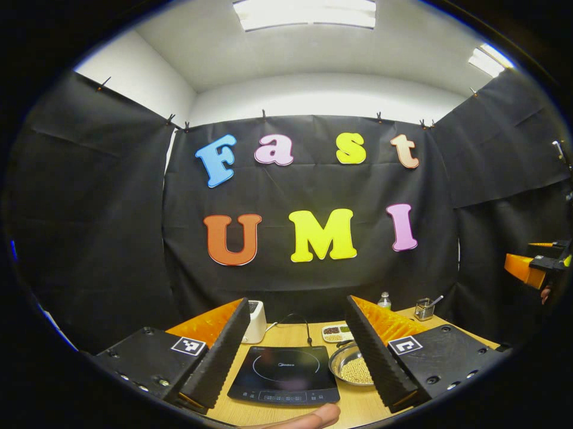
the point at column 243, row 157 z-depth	108.1cm
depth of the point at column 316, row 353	47.4cm
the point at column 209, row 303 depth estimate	88.1cm
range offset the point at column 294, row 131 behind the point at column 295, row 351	62.7cm
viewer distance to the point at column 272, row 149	109.3cm
